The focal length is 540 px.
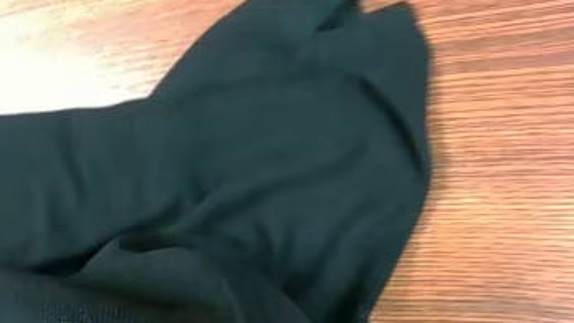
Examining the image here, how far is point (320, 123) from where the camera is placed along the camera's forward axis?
0.786 ft

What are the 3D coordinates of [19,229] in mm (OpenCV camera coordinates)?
(-140, 35, 263)

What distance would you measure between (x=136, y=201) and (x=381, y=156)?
0.116 meters

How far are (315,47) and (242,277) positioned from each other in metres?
0.108

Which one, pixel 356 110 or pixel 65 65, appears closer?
pixel 356 110

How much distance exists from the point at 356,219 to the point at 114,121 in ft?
0.419

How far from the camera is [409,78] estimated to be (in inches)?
9.40

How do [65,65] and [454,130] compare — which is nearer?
[454,130]

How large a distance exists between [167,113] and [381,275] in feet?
0.400

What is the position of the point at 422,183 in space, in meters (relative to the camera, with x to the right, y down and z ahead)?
(0.056, 0.009, 0.233)

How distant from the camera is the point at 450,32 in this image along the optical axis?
24.3cm

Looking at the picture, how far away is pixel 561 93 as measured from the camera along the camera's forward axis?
9.06 inches

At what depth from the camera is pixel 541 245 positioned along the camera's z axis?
0.732 feet

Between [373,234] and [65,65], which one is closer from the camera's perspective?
[373,234]

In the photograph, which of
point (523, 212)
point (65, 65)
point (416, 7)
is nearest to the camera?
point (523, 212)

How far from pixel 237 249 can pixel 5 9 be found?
203 mm

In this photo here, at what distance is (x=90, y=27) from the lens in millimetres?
287

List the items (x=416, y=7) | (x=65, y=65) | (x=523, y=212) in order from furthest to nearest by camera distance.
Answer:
1. (x=65, y=65)
2. (x=416, y=7)
3. (x=523, y=212)

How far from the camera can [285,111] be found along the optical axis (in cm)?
24.3

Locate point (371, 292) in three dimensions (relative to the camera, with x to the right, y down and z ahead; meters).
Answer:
(0.035, 0.055, 0.229)

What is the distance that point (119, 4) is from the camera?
0.285 meters

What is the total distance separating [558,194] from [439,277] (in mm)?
56

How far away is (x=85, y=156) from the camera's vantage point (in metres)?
0.264
